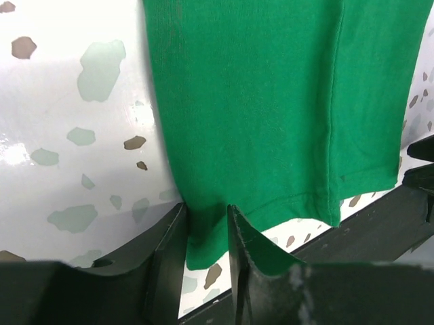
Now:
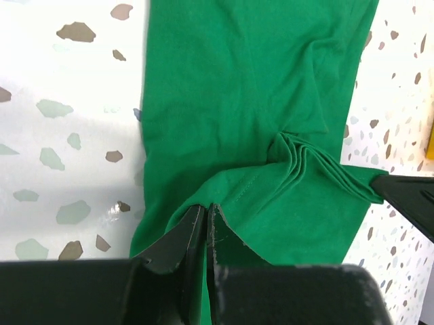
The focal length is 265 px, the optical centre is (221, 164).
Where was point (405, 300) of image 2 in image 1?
out of view
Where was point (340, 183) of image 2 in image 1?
out of view
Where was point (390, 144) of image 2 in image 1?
out of view
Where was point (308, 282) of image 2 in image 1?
on the gripper
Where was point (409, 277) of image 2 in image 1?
out of view
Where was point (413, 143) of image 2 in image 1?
out of view
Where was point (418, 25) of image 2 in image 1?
out of view
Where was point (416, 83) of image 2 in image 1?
out of view
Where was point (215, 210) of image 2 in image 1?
on the gripper
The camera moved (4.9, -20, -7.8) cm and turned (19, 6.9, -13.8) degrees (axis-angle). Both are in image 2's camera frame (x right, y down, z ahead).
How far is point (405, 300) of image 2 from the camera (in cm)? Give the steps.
Same point in image 1: out of view, so can't triangulate
Estimated depth ≈ 50.4 cm
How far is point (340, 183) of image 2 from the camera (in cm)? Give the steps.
Same point in image 1: out of view, so can't triangulate
Estimated depth ≈ 22.3 cm
